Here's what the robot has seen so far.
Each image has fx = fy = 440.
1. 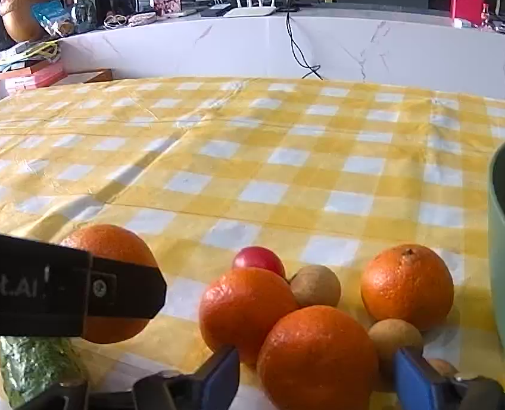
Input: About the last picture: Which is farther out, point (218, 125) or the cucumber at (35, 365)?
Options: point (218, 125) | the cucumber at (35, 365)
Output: point (218, 125)
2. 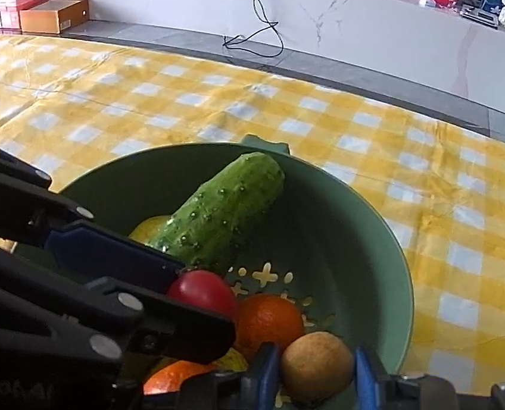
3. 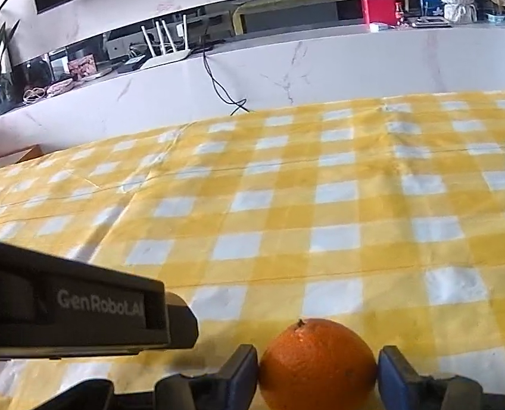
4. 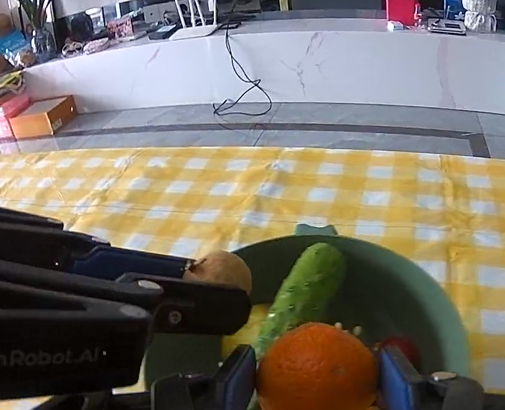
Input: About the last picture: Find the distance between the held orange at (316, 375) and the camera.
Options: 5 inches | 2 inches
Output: 5 inches
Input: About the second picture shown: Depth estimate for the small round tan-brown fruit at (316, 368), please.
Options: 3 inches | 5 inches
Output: 5 inches
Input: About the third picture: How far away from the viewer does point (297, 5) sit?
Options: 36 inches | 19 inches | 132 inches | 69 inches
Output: 69 inches
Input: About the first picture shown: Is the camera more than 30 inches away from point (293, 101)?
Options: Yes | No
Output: No
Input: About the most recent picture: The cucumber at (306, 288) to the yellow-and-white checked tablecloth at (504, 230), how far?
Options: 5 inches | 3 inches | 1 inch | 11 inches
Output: 11 inches
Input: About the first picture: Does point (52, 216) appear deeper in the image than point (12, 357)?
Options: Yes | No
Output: Yes
